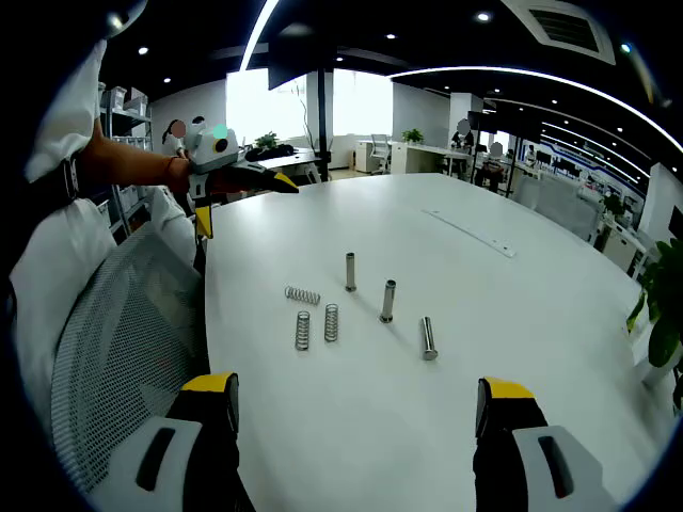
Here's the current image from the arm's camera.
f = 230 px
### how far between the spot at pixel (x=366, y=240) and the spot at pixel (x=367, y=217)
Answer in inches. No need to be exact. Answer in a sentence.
The straight-line distance between the spot at pixel (x=366, y=240) and the spot at pixel (x=367, y=217) is 5 inches.

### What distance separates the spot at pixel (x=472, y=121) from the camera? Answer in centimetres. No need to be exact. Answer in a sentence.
In this image, the depth of the spot at pixel (x=472, y=121) is roughly 282 centimetres.

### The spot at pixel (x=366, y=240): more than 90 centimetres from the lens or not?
Nope.

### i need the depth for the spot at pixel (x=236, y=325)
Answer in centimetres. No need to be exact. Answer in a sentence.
Relative to the camera, the spot at pixel (x=236, y=325) sits at a depth of 27 centimetres.

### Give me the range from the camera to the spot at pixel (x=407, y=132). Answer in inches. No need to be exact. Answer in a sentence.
The z-distance from the camera to the spot at pixel (x=407, y=132) is 151 inches.

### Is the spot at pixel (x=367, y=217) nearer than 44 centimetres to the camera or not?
Nope.

